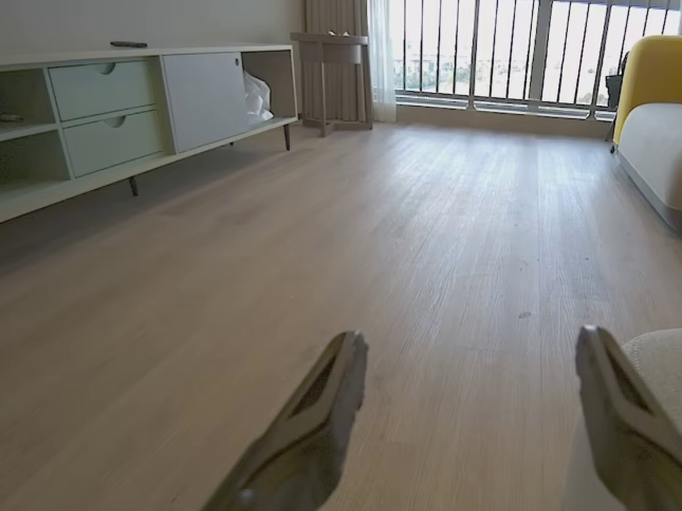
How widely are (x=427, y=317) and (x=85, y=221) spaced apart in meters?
1.199

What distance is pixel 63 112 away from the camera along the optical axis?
1496 millimetres

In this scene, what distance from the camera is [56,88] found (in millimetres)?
1465

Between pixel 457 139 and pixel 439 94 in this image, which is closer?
pixel 457 139

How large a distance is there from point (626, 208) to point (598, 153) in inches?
38.02

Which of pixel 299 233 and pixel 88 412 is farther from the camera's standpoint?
pixel 299 233

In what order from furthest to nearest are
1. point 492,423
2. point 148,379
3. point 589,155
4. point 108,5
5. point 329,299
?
point 589,155, point 108,5, point 329,299, point 148,379, point 492,423

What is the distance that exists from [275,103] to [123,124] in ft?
3.335

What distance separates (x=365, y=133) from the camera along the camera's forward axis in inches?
125.12

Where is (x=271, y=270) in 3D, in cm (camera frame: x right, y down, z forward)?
(-17.4, 4.2, 145.6)

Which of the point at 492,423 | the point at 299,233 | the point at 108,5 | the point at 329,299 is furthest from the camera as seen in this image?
the point at 108,5

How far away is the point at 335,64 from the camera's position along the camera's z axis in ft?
10.676

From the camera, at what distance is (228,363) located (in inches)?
42.01

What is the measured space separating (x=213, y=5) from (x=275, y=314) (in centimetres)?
193.4

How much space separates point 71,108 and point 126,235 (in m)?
0.382

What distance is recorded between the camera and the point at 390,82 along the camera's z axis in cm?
347.7

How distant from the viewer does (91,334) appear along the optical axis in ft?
3.936

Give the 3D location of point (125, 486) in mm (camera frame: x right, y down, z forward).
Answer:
(-293, 323, 809)

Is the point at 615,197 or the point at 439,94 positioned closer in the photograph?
the point at 615,197

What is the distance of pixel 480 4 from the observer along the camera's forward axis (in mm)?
3406

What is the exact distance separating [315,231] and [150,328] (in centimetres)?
63.1

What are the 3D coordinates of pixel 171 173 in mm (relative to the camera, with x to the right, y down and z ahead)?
(-673, -334, 2370)

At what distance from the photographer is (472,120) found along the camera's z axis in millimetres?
3458
